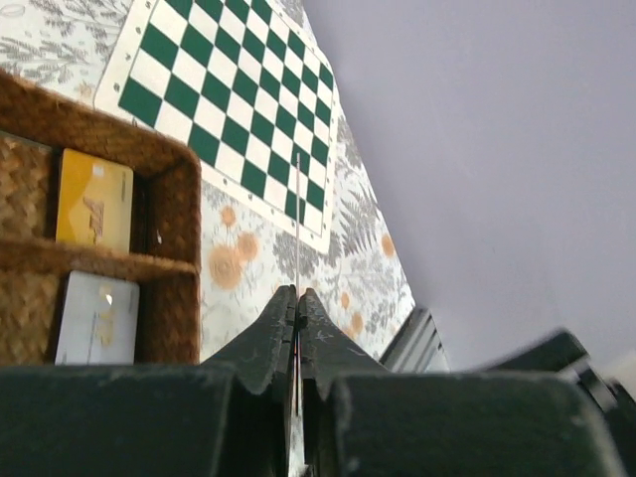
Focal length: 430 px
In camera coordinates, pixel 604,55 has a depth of 21.5 inches.
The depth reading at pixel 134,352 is 12.5 inches.
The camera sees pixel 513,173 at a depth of 25.5 inches.
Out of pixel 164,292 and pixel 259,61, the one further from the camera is pixel 259,61.
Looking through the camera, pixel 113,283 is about 12.4 inches away.
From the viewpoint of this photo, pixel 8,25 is 12.2 inches away.
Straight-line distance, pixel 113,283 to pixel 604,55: 24.5 inches.
